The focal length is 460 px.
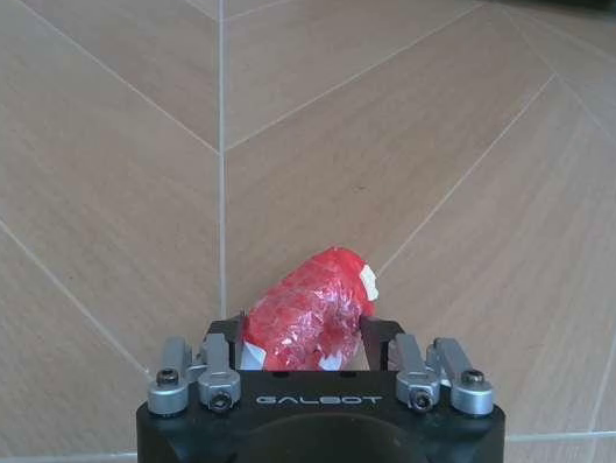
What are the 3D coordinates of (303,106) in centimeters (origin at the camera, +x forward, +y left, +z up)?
(38.4, 0.4, 10.5)

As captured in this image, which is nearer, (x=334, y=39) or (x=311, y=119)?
(x=311, y=119)

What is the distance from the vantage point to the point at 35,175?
269mm

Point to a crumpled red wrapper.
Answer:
(309,316)

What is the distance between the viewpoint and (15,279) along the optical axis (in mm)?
224

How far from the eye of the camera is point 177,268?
0.254m

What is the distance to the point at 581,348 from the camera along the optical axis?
0.292 metres

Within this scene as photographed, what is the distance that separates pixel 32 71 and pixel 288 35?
0.242 metres

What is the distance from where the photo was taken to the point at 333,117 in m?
0.384

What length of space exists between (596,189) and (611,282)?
0.109 meters

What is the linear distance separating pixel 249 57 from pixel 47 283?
276mm

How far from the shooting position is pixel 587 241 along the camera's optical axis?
1.182ft

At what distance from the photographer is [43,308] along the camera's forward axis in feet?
0.719

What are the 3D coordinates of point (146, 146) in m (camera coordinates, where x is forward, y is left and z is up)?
(0.308, 0.112, 0.059)

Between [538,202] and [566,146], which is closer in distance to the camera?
[538,202]

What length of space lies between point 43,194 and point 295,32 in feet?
1.017

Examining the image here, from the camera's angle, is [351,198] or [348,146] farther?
[348,146]

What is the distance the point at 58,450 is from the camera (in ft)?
0.607
